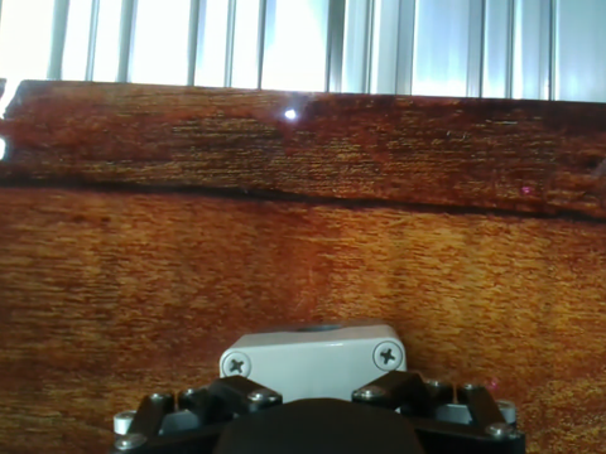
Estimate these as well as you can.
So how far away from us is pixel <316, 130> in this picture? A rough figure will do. Depth: 0.31 metres.
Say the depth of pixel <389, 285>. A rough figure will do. 0.30 metres, roughly.
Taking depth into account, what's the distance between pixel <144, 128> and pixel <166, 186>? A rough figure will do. Approximately 0.04 metres.
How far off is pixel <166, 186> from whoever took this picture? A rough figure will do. Depth: 0.32 metres.
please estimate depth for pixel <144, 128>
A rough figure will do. I'd estimate 0.32 metres.
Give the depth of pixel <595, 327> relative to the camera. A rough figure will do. Approximately 0.30 metres.
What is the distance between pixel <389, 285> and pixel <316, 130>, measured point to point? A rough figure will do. Roughly 0.09 metres in a straight line.
